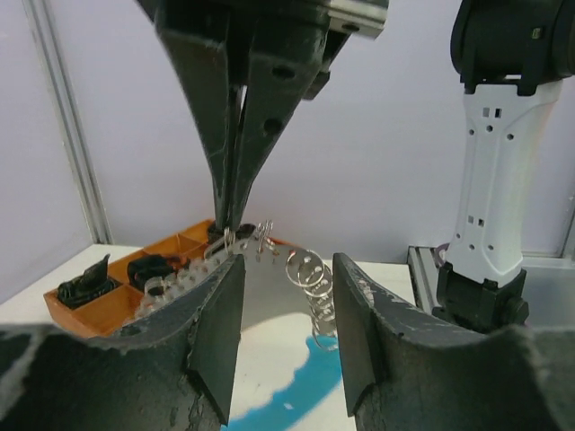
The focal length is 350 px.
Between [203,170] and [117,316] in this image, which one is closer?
[117,316]

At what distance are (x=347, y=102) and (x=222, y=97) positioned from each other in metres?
0.560

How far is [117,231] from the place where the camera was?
85.7 centimetres

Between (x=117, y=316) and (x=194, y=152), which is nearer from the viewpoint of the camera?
(x=117, y=316)

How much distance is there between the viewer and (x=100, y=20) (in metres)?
0.671

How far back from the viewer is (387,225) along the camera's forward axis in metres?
0.729

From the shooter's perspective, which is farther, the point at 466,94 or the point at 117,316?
the point at 117,316

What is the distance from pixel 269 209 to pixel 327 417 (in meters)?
0.451

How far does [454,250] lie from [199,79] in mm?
340

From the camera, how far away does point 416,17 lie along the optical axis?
58.1 centimetres

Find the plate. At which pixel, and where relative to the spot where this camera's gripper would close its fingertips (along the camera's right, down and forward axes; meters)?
(270, 306), offset (-0.011, 0.036, 0.062)

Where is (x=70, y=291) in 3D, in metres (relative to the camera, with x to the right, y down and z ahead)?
(-0.336, 0.116, 0.524)

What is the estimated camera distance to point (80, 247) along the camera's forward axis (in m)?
0.808

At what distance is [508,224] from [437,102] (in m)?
0.363

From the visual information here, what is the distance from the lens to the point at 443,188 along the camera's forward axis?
0.680m

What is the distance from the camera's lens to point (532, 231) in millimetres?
676

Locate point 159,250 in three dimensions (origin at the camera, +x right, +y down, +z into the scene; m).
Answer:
(-0.263, 0.069, 0.690)

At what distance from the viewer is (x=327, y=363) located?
225 millimetres
